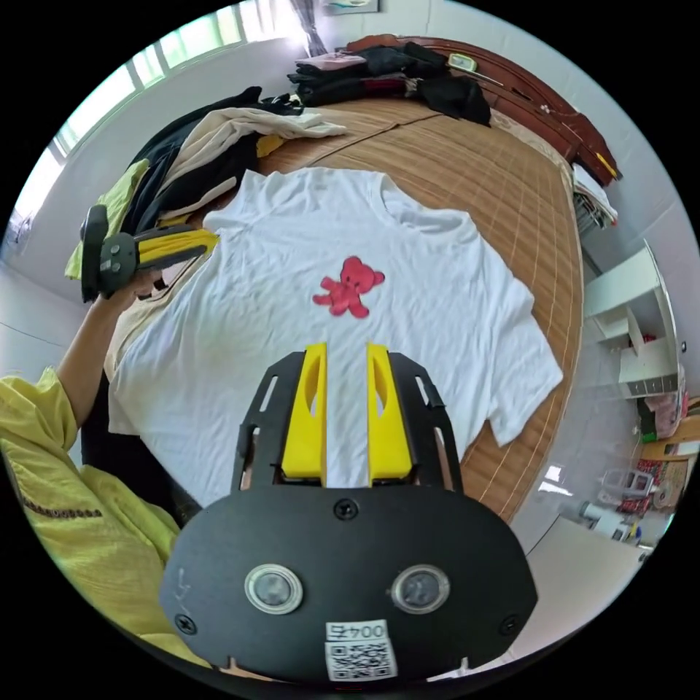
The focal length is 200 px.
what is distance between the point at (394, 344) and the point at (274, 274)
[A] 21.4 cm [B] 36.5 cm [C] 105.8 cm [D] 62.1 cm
A
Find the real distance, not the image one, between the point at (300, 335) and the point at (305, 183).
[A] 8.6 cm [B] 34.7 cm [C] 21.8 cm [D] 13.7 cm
B
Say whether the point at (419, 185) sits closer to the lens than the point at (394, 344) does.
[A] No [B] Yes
A
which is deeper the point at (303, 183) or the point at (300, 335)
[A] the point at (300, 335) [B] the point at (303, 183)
B
